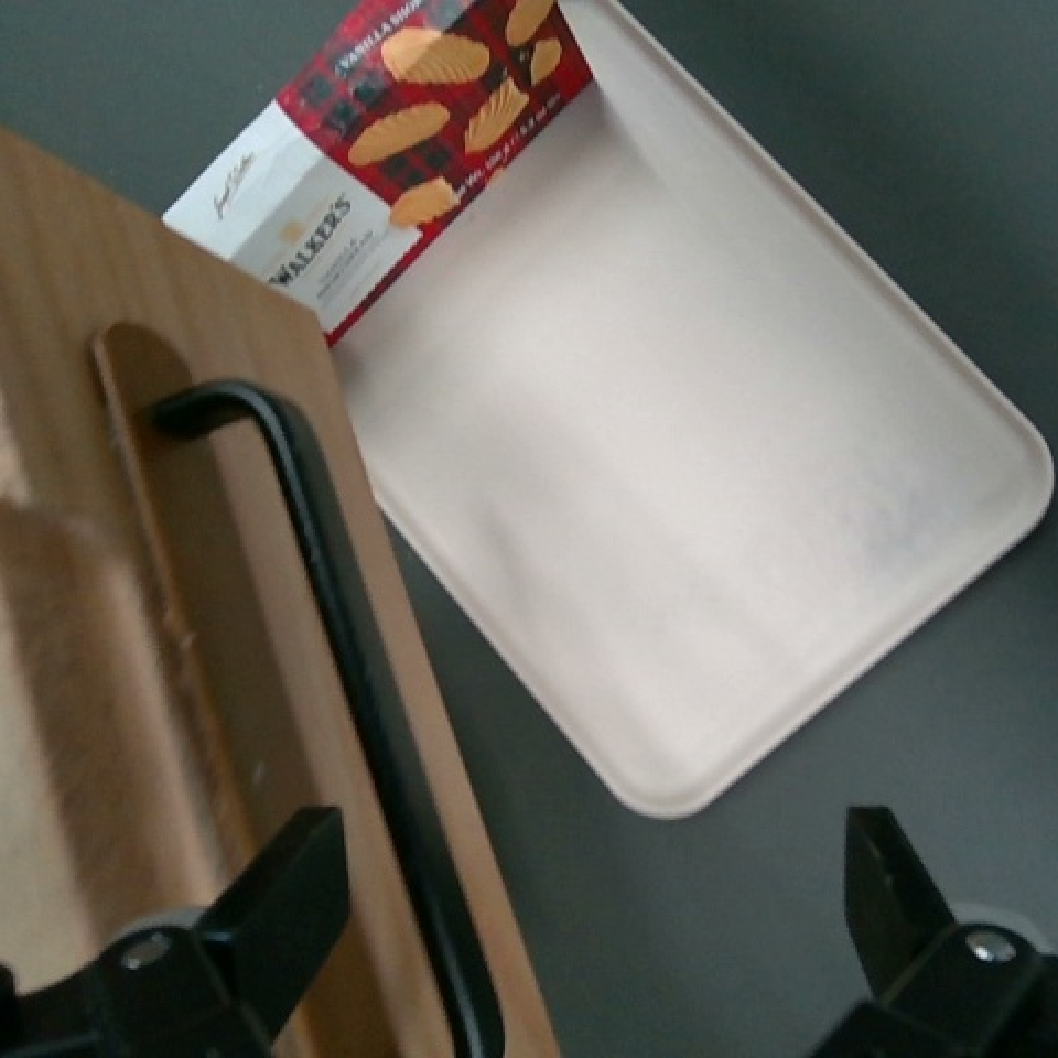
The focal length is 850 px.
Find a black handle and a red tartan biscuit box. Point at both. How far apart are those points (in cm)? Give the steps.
Black handle: pixel (212, 406), depth ~ 18.8 cm
Red tartan biscuit box: pixel (426, 93), depth ~ 37.4 cm
Gap in the image plane ~ 16.6 cm
Depth gap = 37.4 - 18.8 = 18.6 cm
Straight-line distance = sqrt(gap in the image plane**2 + depth gap**2) = sqrt(16.6**2 + 18.6**2) = 24.9 cm
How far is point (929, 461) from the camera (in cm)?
41.1
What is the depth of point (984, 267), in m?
0.409
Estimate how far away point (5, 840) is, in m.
0.187
